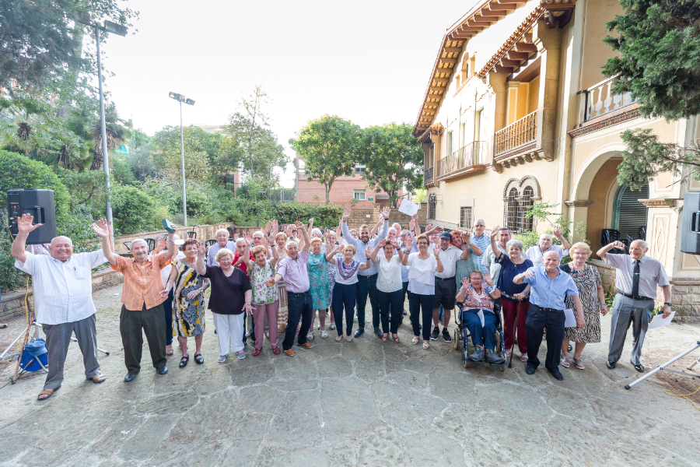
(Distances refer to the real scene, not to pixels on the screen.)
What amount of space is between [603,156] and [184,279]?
28.8ft

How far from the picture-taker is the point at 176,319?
459cm

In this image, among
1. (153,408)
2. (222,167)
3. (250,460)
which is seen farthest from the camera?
(222,167)

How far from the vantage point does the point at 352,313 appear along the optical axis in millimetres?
5527

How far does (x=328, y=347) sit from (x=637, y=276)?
172 inches

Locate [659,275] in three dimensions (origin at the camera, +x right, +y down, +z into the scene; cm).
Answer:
(399, 54, 434)

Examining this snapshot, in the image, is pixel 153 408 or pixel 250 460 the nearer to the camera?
pixel 250 460

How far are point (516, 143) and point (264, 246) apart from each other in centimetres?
911

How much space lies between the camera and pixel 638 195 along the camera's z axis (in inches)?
357

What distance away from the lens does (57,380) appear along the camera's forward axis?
13.1 feet

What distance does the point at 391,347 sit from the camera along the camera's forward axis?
5.29m

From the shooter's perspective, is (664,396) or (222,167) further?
(222,167)

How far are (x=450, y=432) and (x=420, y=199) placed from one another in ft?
102

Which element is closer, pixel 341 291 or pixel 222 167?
pixel 341 291

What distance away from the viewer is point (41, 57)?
9570mm

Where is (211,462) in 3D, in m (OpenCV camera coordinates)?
(-1.20, 2.00, 2.93)

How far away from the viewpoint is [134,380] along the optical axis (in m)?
4.25

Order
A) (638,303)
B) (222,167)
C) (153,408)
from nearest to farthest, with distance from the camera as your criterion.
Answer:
(153,408)
(638,303)
(222,167)

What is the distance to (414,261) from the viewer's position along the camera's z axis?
204 inches

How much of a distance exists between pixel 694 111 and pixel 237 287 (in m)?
5.91

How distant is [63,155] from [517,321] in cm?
1762

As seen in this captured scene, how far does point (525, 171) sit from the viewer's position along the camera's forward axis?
1034cm

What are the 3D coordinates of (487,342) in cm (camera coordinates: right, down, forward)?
(182, 145, 446)
